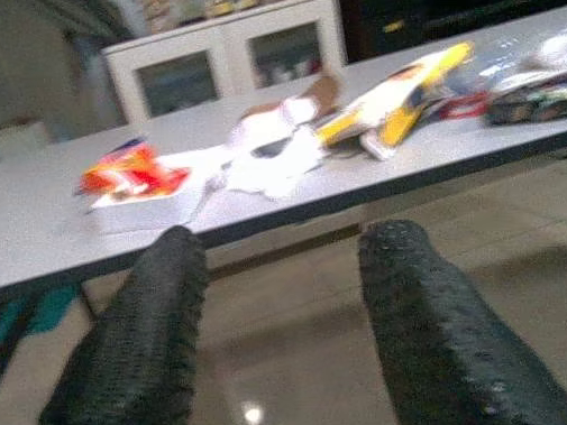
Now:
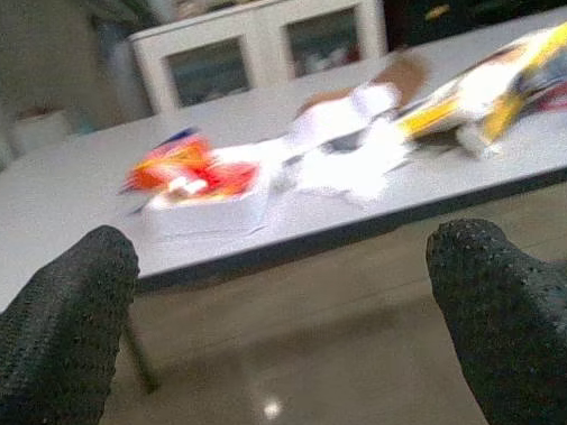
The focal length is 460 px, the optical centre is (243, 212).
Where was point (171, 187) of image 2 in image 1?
[117, 188]
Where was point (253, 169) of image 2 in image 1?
[185, 173]
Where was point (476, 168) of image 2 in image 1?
[375, 168]
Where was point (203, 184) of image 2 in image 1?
[144, 185]
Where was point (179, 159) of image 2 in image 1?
[126, 164]
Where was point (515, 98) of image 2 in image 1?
[414, 108]
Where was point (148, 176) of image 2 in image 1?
[98, 179]
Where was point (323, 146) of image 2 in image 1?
[254, 151]
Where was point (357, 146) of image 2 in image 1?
[280, 151]
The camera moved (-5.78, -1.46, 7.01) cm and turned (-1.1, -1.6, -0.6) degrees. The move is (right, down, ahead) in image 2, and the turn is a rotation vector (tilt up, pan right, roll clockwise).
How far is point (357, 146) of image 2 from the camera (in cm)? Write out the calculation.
Same point in image 1: (280, 151)
Lens distortion: small
With the camera's turn undone = (280, 151) rotated by (1.1, 1.6, 0.6) degrees = (294, 142)
Shift in x = 294 − 357 = -63 px
Pixels from centre = 294 − 243 = 51 px
Depth = (focal length × move right − pixels from centre × move ahead) / shift = (460 × (-5.78) − 51 × 7.01) / (-63) = (-2658.8 − 357.51) / (-63) = -3016.31 / (-63) = 47.9 cm
